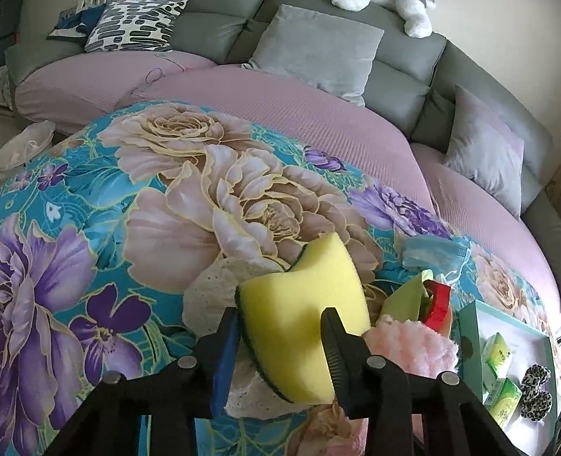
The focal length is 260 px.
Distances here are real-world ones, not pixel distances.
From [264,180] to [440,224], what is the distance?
309 mm

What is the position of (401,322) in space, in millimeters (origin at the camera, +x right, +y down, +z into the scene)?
(102, 78, 186)

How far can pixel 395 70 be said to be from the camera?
0.783 meters

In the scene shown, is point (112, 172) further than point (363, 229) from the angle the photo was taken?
No

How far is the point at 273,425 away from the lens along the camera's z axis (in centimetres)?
13.2

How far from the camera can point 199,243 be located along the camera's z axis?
0.210m

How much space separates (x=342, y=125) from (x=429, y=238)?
360 mm

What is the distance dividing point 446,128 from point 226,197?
0.941 meters

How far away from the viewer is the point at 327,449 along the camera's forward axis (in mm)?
104

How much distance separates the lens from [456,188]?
0.568m

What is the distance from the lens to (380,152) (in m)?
0.509

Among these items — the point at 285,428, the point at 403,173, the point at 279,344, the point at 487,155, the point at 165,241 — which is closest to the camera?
the point at 279,344

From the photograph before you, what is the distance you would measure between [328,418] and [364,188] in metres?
0.311

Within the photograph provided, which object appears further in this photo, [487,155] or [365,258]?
[487,155]

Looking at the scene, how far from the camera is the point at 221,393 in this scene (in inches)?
2.65

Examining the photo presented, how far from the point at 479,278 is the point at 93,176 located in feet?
1.800

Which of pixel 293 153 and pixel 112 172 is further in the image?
pixel 293 153

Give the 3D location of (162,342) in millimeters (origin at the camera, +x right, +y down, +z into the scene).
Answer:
(-81, 76, 148)

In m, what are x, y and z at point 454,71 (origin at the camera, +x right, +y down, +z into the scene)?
(0.723, -0.679, 0.735)

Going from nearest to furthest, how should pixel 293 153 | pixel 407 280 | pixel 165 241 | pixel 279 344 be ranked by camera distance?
pixel 279 344
pixel 165 241
pixel 407 280
pixel 293 153

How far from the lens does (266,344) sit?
0.109 metres

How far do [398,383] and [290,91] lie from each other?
0.665 meters

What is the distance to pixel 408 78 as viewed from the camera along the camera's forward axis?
0.785 meters
